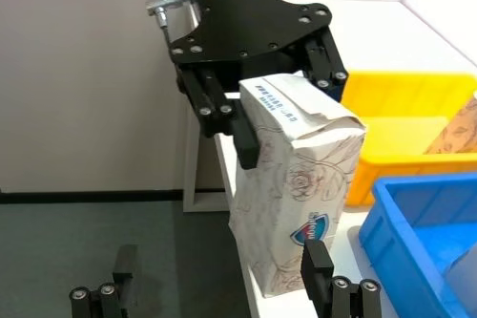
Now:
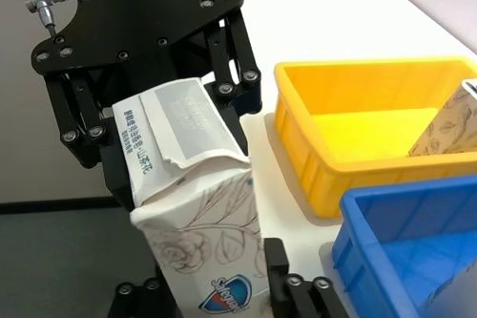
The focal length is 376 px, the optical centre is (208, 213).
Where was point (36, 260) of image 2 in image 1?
[50, 248]
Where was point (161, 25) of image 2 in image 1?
[271, 34]
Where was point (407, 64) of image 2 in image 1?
[424, 76]
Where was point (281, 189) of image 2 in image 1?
hidden
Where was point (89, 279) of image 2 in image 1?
[102, 268]
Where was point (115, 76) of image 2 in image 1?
[234, 70]
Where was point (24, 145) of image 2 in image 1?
[46, 137]
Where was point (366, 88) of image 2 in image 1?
[387, 96]
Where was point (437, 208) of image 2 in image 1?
[451, 198]
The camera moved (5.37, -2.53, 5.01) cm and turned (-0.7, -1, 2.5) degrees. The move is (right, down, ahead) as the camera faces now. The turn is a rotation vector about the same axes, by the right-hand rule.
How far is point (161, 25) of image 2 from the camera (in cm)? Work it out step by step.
In image 1: (271, 34)
Lens distortion: small
Corrected for the turn = (271, 34) rotated by (0.7, 1, -2.5) degrees = (270, 25)
Parallax in x = 270 - 161 = 109 px
Pixels from centre = 270 - 208 = 62 px
Depth = (focal length · move right - pixels from centre · move ahead) / parallax = (376 · 5.37 - 62 · 5.01) / 109 = (2019.12 - 310.62) / 109 = 1708.5 / 109 = 15.7 cm
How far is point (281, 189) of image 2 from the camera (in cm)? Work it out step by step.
In image 1: hidden, so can't triangulate
Depth ≈ 39.5 cm
